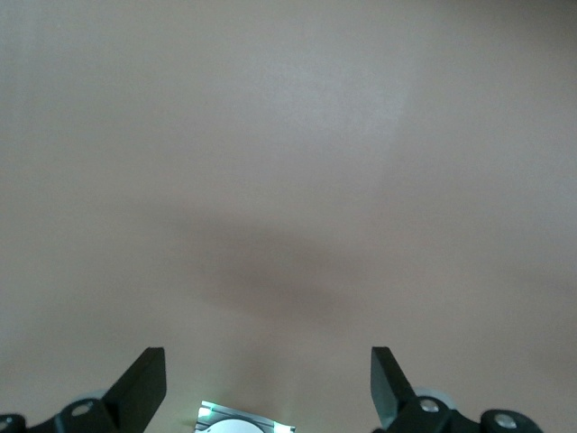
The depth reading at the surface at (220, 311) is 0.651 m.
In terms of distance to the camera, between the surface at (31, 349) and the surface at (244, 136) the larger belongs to the surface at (31, 349).
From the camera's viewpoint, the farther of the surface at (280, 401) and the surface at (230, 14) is the surface at (280, 401).
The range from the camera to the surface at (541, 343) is 0.650 m.
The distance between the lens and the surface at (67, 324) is 0.662 m.
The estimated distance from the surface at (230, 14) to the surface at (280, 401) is 0.701 m.
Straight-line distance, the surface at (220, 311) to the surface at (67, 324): 0.298 m.
